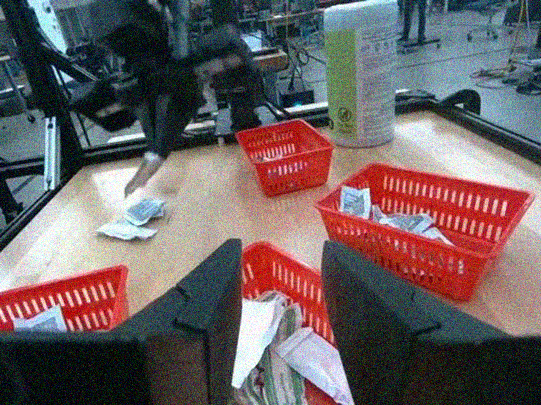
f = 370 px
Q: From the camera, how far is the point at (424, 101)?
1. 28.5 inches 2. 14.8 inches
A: 1
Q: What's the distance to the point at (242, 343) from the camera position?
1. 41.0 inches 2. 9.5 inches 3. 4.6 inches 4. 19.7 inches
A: 2
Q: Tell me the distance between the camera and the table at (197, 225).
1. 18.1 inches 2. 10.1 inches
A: 1
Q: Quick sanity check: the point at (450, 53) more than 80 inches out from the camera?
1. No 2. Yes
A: 2
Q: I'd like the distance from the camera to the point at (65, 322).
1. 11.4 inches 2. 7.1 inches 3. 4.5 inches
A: 1
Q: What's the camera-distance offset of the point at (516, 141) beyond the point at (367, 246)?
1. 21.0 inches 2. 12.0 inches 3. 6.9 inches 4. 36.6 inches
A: 3
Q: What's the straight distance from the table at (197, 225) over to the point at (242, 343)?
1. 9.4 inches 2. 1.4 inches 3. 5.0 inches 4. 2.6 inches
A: 1
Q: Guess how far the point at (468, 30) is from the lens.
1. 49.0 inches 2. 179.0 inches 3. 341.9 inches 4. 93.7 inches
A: 2
